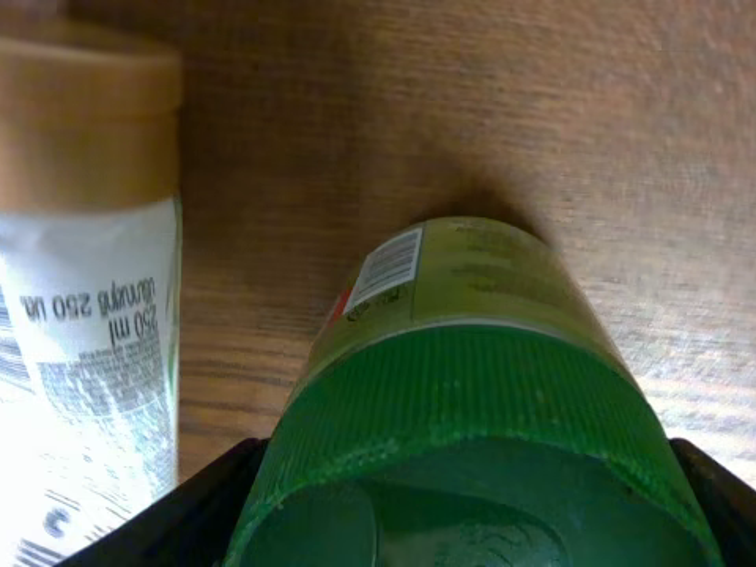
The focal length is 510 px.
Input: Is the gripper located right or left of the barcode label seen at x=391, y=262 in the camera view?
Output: right
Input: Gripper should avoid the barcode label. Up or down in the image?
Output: down
